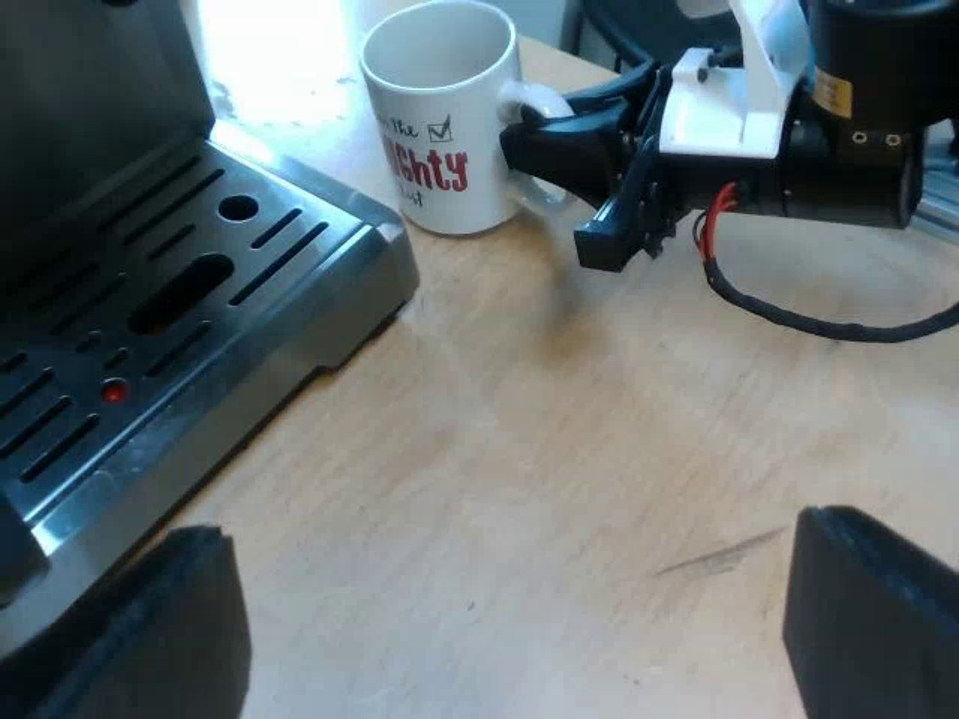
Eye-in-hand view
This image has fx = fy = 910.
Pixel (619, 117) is 11.4 cm above the table.
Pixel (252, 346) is 5.3 cm above the table.
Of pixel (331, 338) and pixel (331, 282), pixel (331, 338) is lower.
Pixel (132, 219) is 5.6 cm above the table.
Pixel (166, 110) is 7.5 cm above the table.
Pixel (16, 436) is 5.7 cm above the table.
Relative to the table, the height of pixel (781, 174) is 13.0 cm.
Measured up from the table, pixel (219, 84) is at 0.0 cm.
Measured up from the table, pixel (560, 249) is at 0.0 cm.
